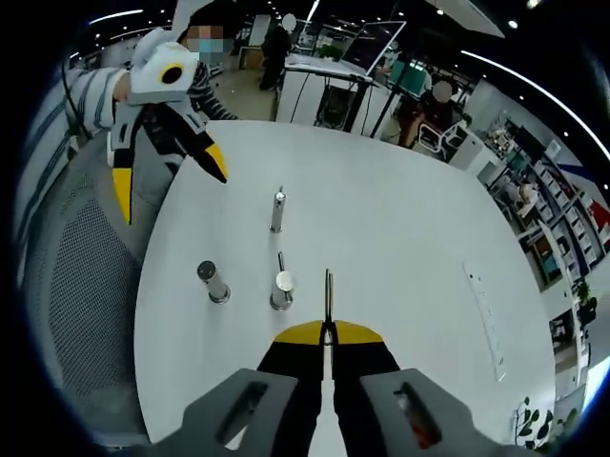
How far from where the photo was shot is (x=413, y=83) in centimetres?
121.5

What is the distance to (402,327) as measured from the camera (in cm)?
24.3

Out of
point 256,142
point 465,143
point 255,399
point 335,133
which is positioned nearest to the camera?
point 255,399

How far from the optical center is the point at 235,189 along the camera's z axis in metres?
0.313

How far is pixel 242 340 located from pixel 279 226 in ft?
0.524

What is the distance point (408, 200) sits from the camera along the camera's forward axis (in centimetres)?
42.4

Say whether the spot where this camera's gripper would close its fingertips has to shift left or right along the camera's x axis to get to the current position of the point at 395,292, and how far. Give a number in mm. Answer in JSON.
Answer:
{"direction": "right", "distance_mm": 109}

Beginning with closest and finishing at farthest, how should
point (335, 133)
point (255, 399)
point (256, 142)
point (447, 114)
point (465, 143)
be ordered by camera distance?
point (255, 399) < point (256, 142) < point (335, 133) < point (447, 114) < point (465, 143)

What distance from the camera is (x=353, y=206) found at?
0.359 meters

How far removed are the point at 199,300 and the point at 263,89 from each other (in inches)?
155.99

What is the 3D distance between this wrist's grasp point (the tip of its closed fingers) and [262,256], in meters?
0.155

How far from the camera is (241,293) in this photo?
21.9cm

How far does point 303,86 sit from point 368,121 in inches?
30.13

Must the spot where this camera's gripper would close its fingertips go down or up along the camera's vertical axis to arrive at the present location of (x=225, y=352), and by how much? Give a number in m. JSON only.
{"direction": "down", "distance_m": 0.068}

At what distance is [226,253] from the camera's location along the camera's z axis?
243 mm

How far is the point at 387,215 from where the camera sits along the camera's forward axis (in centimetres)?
37.0

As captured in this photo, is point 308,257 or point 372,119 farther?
point 372,119

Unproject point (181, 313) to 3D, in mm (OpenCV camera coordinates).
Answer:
(-159, 94, 181)

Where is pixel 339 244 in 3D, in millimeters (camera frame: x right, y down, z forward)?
(32, 17, 301)

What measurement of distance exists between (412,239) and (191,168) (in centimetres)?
44.2

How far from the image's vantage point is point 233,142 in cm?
39.5

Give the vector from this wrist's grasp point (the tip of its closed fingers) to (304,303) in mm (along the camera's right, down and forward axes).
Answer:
(-21, 24, 108)

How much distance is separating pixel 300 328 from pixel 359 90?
85.0cm

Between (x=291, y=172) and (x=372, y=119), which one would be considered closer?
(x=291, y=172)

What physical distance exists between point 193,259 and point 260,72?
576.7 centimetres

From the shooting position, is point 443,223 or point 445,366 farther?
point 443,223

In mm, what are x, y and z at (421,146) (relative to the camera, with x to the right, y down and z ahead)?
(1177, -988, 1927)
